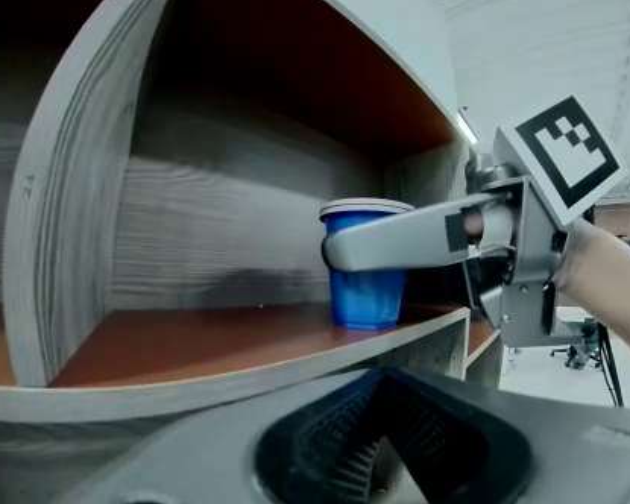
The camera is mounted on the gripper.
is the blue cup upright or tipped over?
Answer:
upright
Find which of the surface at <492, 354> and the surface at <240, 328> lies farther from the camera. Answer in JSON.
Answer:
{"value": "surface at <492, 354>"}
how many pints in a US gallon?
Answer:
There are 8 pints in a US gallon.
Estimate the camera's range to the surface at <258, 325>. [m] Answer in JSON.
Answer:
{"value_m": 0.153}
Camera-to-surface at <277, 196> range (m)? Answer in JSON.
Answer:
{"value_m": 0.240}
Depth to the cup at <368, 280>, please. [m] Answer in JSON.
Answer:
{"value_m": 0.140}
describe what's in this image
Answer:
A wrist or gripper camera view of a wooden shelf where another gripper arm with a black and white marker is at a blue cup with a white rim.
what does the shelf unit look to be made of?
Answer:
wood or wood-look board
